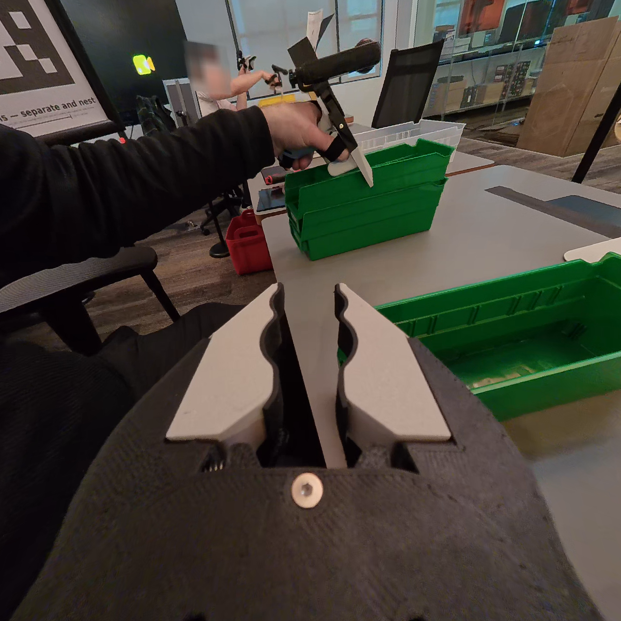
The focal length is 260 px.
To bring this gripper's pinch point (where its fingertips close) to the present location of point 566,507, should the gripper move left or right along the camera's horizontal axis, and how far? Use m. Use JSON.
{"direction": "right", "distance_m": 0.198}

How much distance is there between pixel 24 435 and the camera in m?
0.194

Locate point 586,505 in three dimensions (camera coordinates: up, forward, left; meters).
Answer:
(-0.151, 0.202, -0.214)

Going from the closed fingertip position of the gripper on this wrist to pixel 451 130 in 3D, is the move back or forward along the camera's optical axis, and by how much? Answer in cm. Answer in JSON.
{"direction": "forward", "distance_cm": 62.9}

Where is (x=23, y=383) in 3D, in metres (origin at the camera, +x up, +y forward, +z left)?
(-0.061, 0.218, 0.239)

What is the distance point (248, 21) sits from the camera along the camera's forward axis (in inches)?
143.15

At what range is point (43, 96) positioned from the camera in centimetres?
49.0

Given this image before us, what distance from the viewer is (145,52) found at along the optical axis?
2.578 metres

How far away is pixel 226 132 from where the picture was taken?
14.36 inches

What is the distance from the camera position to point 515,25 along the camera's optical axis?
12.661 ft

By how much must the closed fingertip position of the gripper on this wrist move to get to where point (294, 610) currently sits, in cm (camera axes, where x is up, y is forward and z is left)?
(-5.7, -11.6, 0.3)

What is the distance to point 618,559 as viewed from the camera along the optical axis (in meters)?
0.180

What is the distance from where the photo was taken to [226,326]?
9.9cm

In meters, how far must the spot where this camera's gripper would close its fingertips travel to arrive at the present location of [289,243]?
0.464

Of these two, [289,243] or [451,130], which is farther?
[451,130]

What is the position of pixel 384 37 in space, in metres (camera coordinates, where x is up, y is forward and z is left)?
(4.208, 4.014, -1.144)

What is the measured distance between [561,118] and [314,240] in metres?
3.556

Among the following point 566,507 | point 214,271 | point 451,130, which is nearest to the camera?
point 566,507

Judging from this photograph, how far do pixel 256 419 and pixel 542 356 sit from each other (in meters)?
0.366

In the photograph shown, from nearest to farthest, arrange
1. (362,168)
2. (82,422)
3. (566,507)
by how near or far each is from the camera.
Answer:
(566,507) → (82,422) → (362,168)

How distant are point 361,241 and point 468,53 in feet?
18.175

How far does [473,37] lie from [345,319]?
19.822ft

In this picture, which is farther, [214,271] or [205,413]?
[214,271]

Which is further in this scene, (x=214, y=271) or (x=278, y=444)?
(x=214, y=271)

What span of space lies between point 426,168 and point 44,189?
0.533m

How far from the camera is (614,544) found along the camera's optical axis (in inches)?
7.28

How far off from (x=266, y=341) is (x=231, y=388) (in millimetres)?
23
